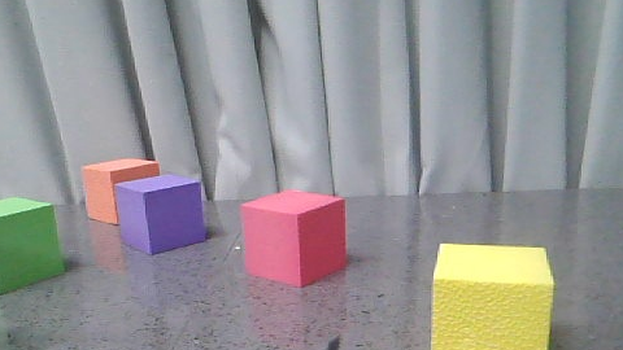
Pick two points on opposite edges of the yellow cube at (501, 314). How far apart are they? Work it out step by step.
Real span ≈ 5.9 cm
Edges: (433, 309), (551, 318)
Apparent span = √((551 − 433)² + (318 − 309)²) = 118 px
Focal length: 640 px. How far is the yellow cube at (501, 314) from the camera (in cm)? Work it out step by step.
Distance from the camera = focal length × real span / apparent span = 640 × 5.9 / 118 = 32.0 cm
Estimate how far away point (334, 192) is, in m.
0.79
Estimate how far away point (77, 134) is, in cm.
77.4
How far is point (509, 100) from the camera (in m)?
0.73
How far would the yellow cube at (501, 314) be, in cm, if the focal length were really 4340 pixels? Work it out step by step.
Distance from the camera = focal length × real span / apparent span = 4340 × 5.9 / 118 = 217.0 cm
